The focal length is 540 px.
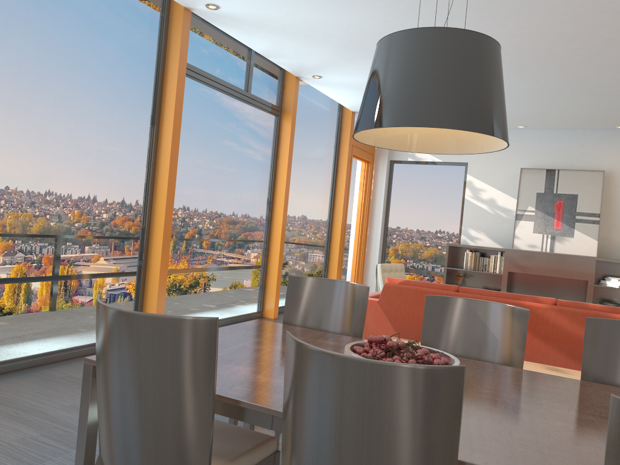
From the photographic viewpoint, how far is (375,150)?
980 centimetres

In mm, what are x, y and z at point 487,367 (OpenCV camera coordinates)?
(768, 605, 2320)

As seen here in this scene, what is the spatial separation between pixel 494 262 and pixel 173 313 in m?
5.19

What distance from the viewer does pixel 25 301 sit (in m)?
3.96

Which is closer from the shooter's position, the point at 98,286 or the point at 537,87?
the point at 98,286

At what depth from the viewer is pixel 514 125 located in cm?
859

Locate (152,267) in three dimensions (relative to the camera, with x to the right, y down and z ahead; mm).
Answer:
(-1460, 367, 4989)

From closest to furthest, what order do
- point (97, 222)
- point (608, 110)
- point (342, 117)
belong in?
point (97, 222), point (608, 110), point (342, 117)

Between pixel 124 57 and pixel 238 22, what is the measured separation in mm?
1209

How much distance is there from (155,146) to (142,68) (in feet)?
2.31

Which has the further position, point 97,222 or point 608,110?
point 608,110

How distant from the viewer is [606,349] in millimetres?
2336

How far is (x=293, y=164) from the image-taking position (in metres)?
7.47

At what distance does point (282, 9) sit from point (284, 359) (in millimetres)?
3640

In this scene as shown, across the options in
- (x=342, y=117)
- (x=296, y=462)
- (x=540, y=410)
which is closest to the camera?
(x=296, y=462)

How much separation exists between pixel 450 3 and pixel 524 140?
5110 mm

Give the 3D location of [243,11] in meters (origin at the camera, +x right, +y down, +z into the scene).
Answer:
(-0.61, -1.98, 4.93)

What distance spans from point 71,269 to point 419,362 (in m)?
3.32

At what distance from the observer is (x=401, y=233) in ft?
32.1

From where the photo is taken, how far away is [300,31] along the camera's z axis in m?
5.29

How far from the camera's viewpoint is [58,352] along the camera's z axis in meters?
4.25

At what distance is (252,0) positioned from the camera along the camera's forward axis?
4.65 m

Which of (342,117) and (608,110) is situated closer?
(608,110)
